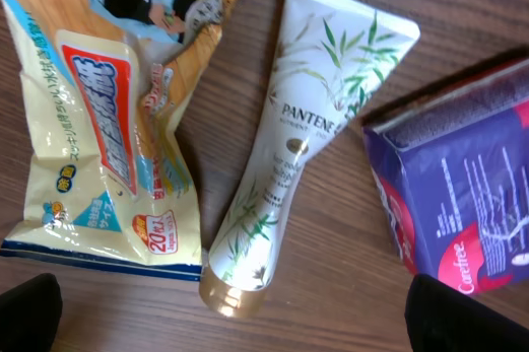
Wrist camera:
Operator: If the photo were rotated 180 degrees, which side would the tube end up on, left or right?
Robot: left
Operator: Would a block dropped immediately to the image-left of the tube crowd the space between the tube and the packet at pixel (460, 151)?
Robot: no
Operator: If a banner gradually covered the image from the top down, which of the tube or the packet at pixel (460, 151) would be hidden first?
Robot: the tube
